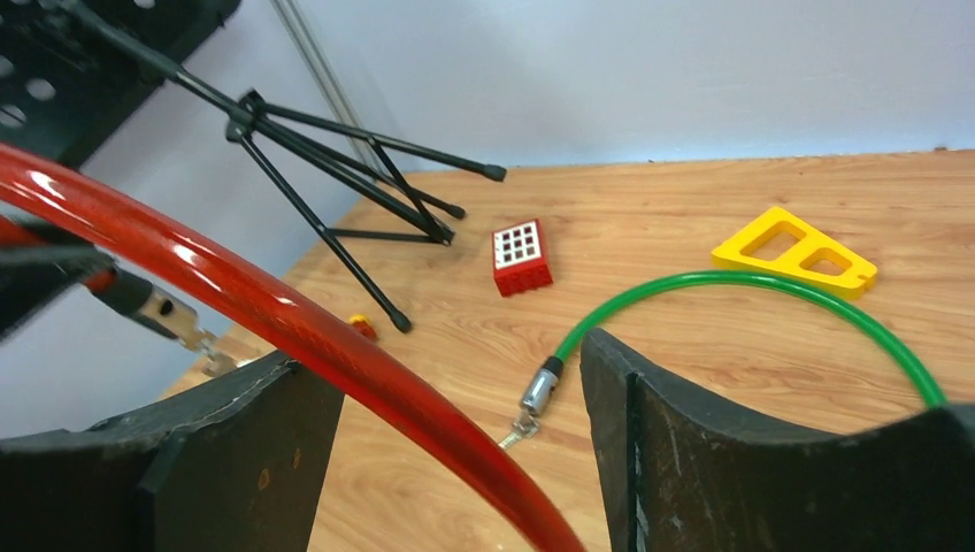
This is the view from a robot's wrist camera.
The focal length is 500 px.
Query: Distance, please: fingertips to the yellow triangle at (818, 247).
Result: 44.8 cm
